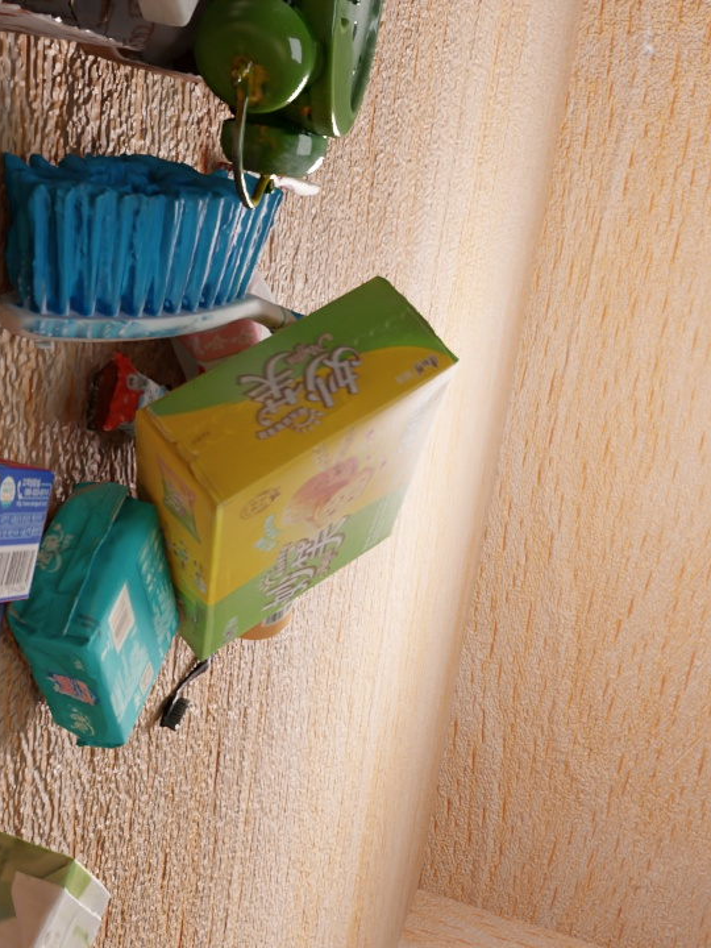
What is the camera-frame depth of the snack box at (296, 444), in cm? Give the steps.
Edge pixels: (162, 539), (456, 357)
Real size parallel to the image plane ≈ 19.5 cm
Apparent size = √((456 - 162)² + (539 - 357)²) = 346 px
Focal length ≈ 1210 px
Depth = focal length × real size / apparent size = 1210 × 19.5 / 346 = 68.2 cm
